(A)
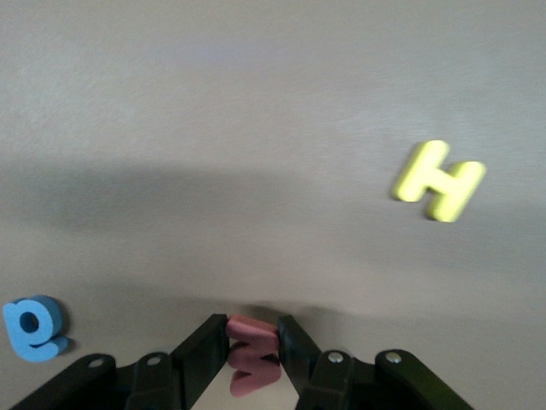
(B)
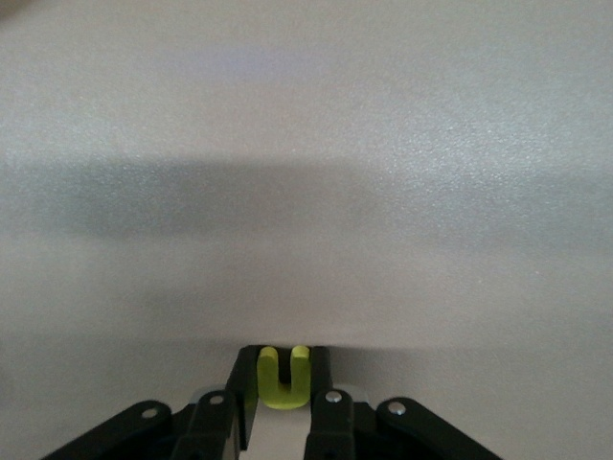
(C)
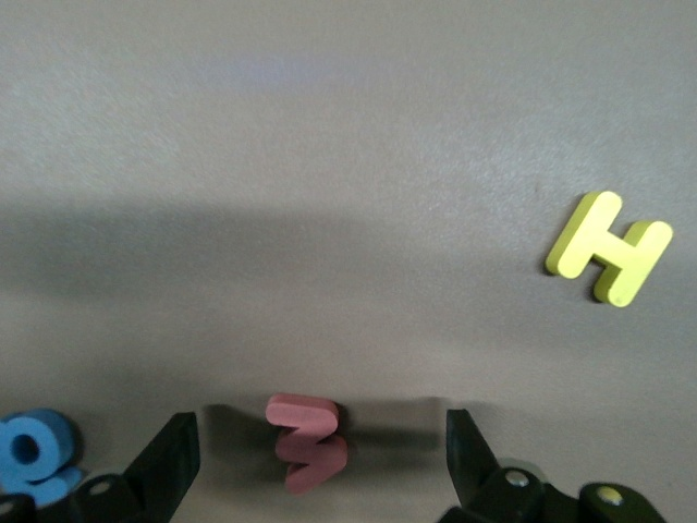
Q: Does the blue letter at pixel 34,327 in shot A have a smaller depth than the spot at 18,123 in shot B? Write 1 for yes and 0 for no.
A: 0
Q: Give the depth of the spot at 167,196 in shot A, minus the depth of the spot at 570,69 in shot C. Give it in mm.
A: 24
